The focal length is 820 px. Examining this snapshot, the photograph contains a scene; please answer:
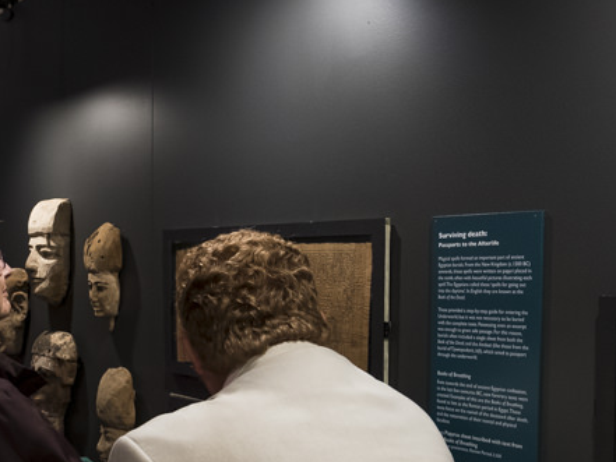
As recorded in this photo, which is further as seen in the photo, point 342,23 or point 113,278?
point 113,278

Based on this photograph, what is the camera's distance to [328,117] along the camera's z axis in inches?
97.9

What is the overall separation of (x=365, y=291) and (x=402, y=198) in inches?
10.7

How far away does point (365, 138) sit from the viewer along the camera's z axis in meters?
2.38

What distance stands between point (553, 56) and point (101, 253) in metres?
2.00

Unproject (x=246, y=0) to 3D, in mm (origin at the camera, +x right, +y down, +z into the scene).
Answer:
(-213, -757, 2788)

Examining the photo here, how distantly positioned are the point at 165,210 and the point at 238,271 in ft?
5.98

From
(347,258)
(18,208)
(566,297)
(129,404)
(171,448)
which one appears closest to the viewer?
(171,448)

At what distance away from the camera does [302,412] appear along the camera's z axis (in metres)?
1.18

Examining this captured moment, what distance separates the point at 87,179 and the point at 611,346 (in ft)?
8.20

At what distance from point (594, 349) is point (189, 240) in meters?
1.56

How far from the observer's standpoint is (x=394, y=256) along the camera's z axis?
2.27 meters

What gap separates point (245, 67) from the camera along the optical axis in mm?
2783

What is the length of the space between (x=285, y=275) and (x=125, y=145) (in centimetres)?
215

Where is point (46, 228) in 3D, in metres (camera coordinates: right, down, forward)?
(-1.20, -0.02, 3.65)

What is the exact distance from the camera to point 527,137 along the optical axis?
200cm

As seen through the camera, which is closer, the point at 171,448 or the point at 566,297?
the point at 171,448

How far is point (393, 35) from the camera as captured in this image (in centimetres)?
231

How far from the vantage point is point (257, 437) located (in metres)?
1.13

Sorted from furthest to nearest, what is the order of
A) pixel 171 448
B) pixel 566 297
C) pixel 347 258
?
1. pixel 347 258
2. pixel 566 297
3. pixel 171 448

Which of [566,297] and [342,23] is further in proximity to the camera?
[342,23]

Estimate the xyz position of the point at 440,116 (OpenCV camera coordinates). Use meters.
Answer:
(0.33, -0.29, 2.19)

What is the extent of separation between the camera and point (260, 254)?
4.63 ft
